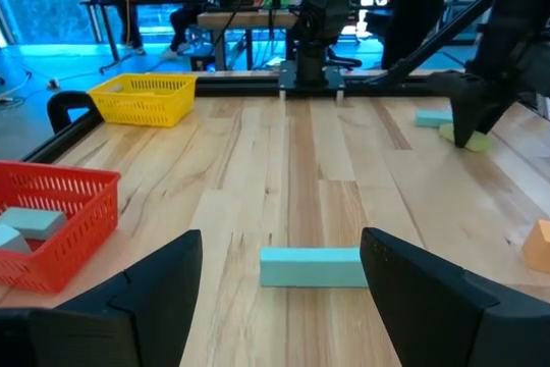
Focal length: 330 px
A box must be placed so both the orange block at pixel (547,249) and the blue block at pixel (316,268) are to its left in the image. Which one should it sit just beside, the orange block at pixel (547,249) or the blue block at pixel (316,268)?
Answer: the orange block
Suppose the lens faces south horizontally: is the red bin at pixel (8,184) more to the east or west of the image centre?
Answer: east
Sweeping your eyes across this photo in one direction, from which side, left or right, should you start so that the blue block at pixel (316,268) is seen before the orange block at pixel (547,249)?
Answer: left
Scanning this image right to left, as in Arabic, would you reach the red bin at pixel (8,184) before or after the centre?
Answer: after
